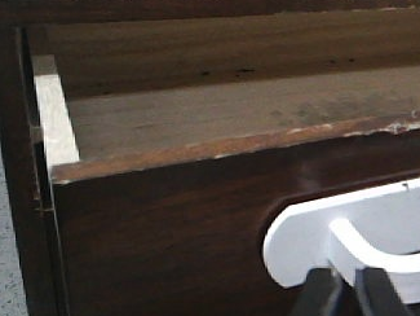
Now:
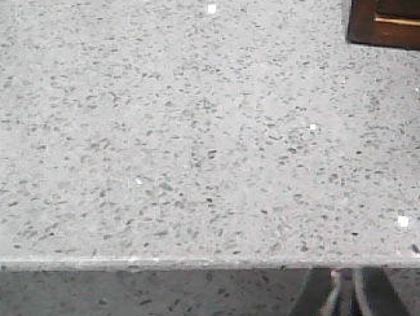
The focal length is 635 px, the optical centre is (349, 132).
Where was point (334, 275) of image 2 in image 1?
on the gripper
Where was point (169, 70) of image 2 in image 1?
out of view
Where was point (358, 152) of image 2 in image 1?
out of view
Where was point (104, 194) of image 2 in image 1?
out of view
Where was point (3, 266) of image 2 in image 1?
out of view
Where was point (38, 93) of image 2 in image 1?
out of view
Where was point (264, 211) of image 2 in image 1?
out of view
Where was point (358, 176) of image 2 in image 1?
out of view
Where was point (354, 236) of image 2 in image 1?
out of view
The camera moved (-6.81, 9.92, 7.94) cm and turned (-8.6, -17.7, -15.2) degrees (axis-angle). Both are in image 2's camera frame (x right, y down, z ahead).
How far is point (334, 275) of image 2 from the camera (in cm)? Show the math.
Same point in image 1: it moves with the camera, so can't triangulate
Depth ≈ 11.1 cm
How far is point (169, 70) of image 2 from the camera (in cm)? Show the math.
Same point in image 1: out of view, so can't triangulate
Depth ≈ 25.9 cm
